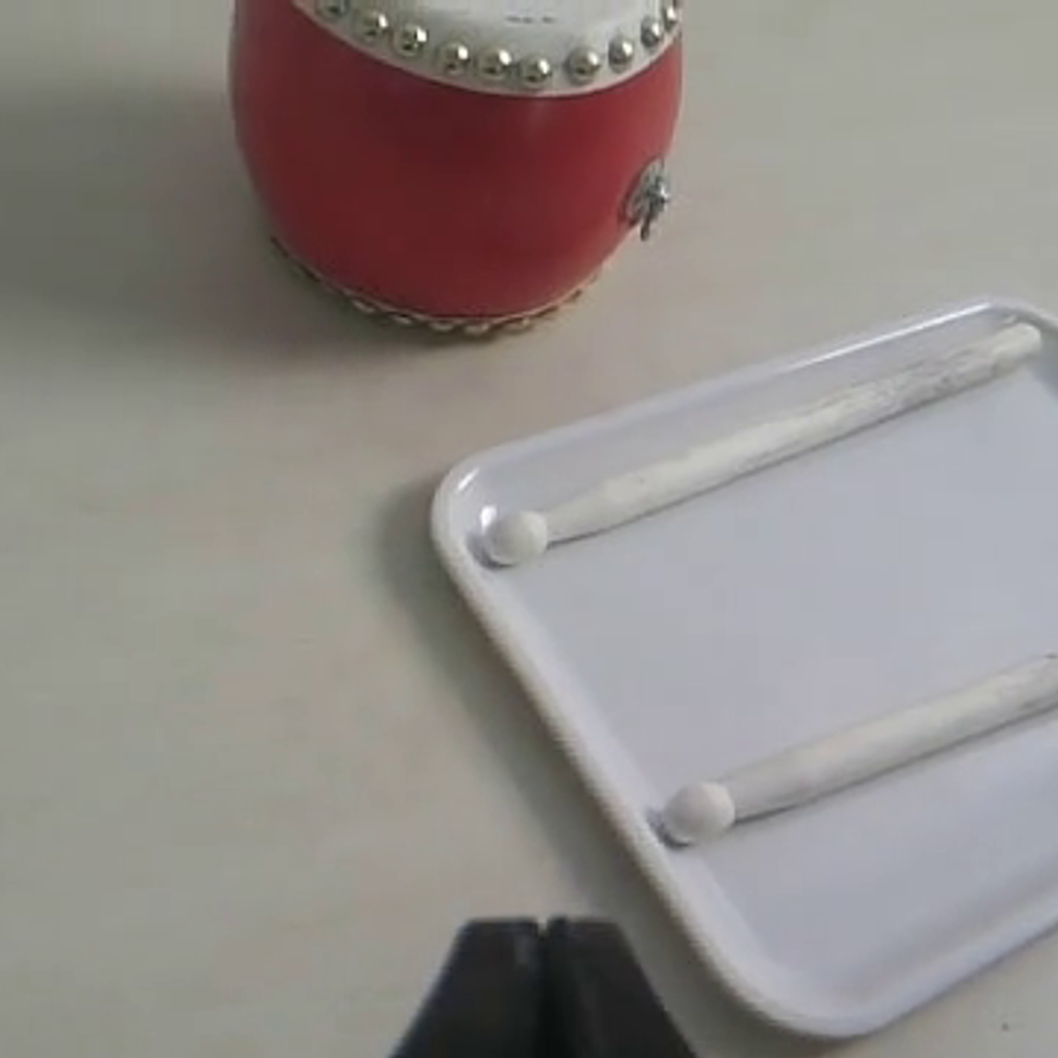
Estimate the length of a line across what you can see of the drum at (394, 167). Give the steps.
Actual size ≈ 12.7 cm
Edge pixels: (248, 167), (662, 167)
Apparent size = 662 - 248 = 414 px
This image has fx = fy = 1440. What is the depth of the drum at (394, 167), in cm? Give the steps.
Depth = focal length × actual size / apparent size = 1440 × 12.7 / 414 = 44.2 cm
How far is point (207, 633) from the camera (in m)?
0.386
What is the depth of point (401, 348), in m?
0.461
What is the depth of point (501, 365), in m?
0.466
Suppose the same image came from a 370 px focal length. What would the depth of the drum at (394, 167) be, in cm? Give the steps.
Depth = focal length × actual size / apparent size = 370 × 12.7 / 414 = 11.4 cm
